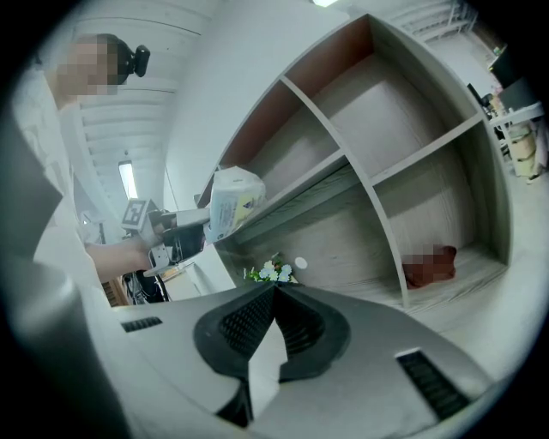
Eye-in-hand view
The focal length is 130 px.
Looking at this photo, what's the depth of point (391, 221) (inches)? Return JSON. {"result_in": 10.3}
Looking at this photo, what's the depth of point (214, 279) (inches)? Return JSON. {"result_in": 46.5}
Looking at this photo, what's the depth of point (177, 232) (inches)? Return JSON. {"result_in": 9.0}
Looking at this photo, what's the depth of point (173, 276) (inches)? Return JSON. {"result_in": 42.7}
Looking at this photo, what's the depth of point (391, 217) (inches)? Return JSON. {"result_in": 10.2}
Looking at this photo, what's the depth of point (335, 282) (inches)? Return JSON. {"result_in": 15.5}
